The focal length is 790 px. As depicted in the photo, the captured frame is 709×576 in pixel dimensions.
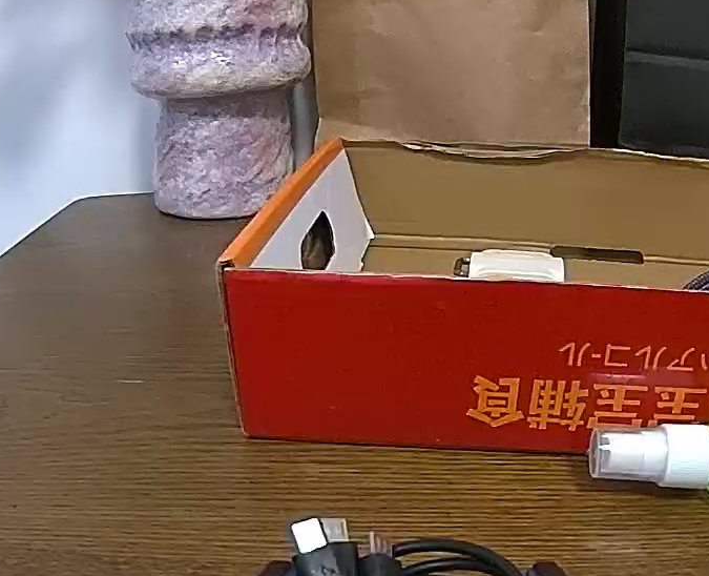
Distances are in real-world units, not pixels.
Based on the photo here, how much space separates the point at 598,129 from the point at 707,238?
0.476ft

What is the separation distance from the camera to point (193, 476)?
0.278 m

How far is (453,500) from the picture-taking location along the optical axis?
0.846ft

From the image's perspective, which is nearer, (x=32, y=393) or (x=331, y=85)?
(x=32, y=393)

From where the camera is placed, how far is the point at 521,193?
1.550ft

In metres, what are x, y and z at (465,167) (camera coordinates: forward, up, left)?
(0.472, 0.074, -0.067)

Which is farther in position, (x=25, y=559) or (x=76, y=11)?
(x=76, y=11)

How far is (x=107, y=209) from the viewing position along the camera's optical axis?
0.622 m

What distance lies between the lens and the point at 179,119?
55.2 centimetres

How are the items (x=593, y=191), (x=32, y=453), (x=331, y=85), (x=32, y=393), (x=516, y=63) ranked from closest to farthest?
1. (x=32, y=453)
2. (x=32, y=393)
3. (x=593, y=191)
4. (x=516, y=63)
5. (x=331, y=85)

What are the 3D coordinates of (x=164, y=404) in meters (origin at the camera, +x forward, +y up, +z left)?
(0.326, -0.048, 0.082)

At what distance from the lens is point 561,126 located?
556 millimetres

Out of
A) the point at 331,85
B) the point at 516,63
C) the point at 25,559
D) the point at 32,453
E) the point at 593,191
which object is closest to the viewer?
the point at 25,559

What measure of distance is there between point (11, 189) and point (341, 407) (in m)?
0.550

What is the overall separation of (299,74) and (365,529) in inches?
15.22

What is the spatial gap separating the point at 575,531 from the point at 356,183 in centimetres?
29.3

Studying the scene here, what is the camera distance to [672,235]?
464mm

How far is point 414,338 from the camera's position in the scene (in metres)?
0.268

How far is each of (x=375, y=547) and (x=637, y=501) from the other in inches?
5.48

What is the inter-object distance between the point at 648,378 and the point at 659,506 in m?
0.045

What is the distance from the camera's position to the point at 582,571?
222mm

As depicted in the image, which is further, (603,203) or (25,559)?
(603,203)

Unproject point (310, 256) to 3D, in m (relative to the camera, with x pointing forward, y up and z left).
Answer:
(0.368, 0.015, 0.021)
